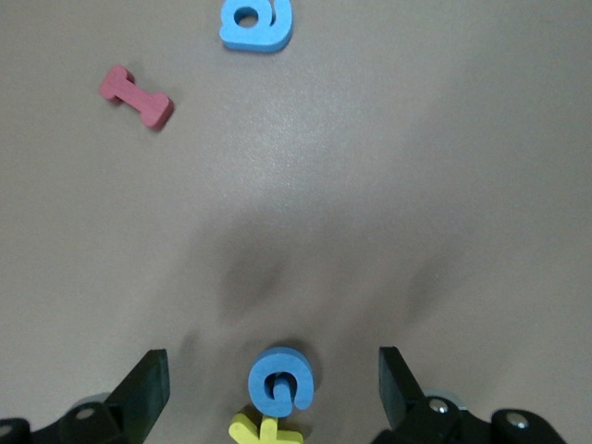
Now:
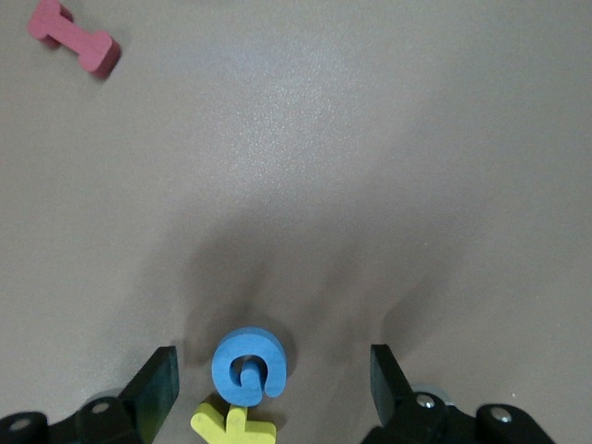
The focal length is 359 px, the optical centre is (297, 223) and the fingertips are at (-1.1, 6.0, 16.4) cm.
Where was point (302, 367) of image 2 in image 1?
[327, 382]
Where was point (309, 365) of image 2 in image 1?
[333, 380]
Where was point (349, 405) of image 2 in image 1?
[368, 417]
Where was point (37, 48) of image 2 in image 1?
[104, 106]
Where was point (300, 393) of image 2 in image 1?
[325, 406]
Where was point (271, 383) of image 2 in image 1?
[300, 396]
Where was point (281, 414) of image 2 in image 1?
[308, 425]
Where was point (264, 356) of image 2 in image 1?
[294, 373]
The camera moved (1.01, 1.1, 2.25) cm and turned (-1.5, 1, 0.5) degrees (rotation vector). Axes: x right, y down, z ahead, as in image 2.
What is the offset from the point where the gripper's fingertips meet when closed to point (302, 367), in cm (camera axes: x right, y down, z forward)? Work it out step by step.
Same point in image 1: (327, 382)
Lens distortion: small
With the camera's turn undone = (327, 382) rotated by (1.5, -1, -0.5) degrees = (322, 370)
Parallax in x = 322 - 302 = 20 px
Pixels from centre = 322 - 297 = 25 px
Depth = (focal length × move right - pixels from centre × move ahead) / parallax = (359 × 1.01 - 25 × 2.25) / 20 = (362.59 - 56.25) / 20 = 306.34 / 20 = 15.3 cm
Right of the camera = (x - centre x) × depth / focal length = (302 - 297) × 15.3 / 359 = 0.2 cm
Down from the camera = (y - centre y) × depth / focal length = (367 - 223) × 15.3 / 359 = 6.1 cm
From the fingertips = (right, down, depth) - fingertips = (0.2, 6.1, 15.3) - (-1.1, 6.0, 16.4) = (1.3, 0.1, -1.1) cm
Between the fingers? yes
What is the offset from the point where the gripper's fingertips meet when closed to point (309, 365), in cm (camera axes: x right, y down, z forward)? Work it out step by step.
Same point in image 1: (333, 380)
Lens distortion: small
With the camera's turn undone = (333, 380) rotated by (1.5, -1, -0.5) degrees = (328, 368)
Parallax in x = 328 - 309 = 19 px
Pixels from centre = 328 - 297 = 31 px
Depth = (focal length × move right - pixels from centre × move ahead) / parallax = (359 × 1.01 - 31 × 2.25) / 19 = (362.59 - 69.75) / 19 = 292.84 / 19 = 15.4 cm
Right of the camera = (x - centre x) × depth / focal length = (309 - 297) × 15.4 / 359 = 0.5 cm
Down from the camera = (y - centre y) × depth / focal length = (365 - 223) × 15.4 / 359 = 6.1 cm
From the fingertips = (right, down, depth) - fingertips = (0.5, 6.1, 15.4) - (-1.1, 6.0, 16.4) = (1.6, 0.1, -1.0) cm
Between the fingers? yes
